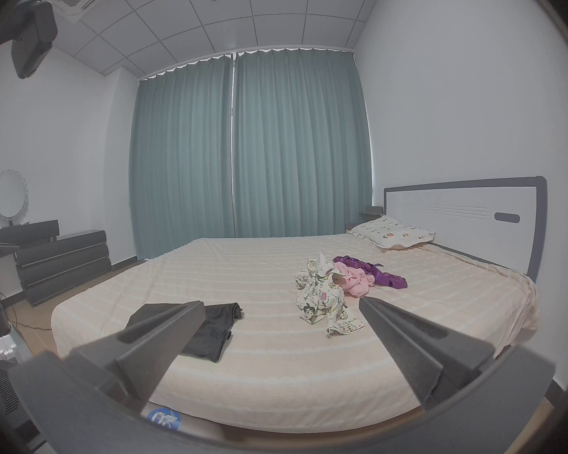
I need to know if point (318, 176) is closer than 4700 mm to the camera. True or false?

True.

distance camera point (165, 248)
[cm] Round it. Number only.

204

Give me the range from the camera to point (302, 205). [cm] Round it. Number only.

195

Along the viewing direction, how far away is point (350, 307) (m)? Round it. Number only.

0.52

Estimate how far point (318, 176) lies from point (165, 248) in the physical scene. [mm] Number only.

2227

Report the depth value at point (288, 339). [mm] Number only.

401

